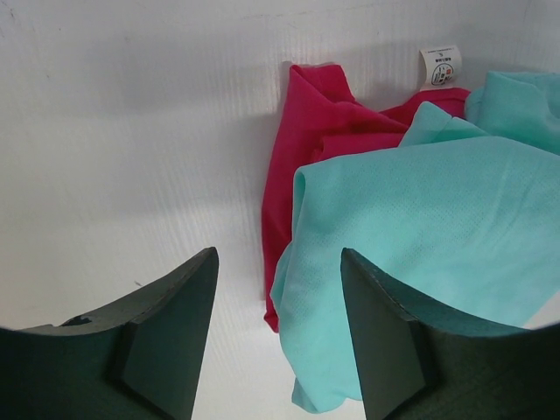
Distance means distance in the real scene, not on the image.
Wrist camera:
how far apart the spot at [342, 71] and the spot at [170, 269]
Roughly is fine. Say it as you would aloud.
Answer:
nineteen centimetres
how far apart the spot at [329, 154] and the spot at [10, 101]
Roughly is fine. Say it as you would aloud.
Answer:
nineteen centimetres
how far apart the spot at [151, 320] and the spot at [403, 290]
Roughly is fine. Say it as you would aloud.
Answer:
seven centimetres
